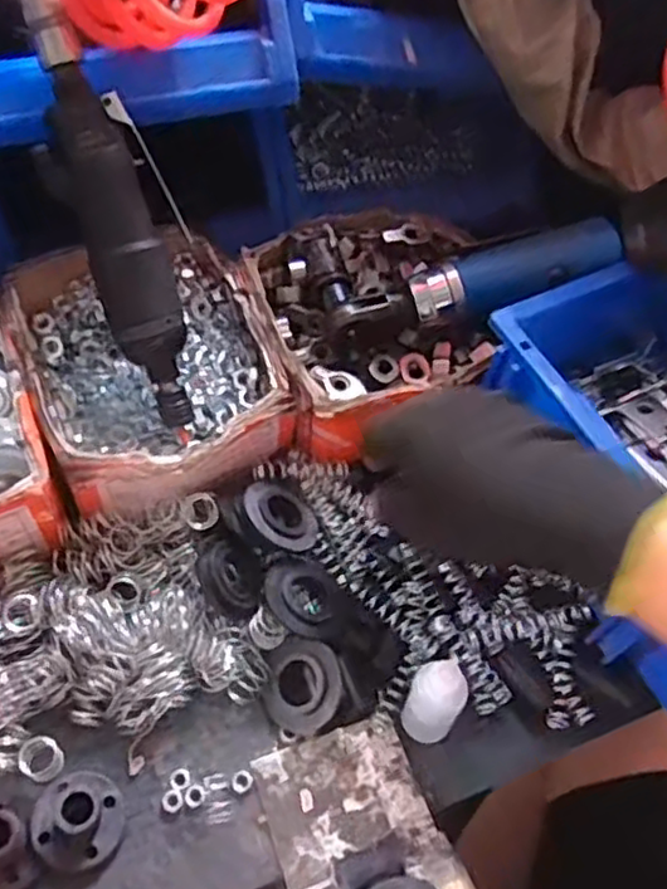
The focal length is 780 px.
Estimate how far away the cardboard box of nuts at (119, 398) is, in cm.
46.4
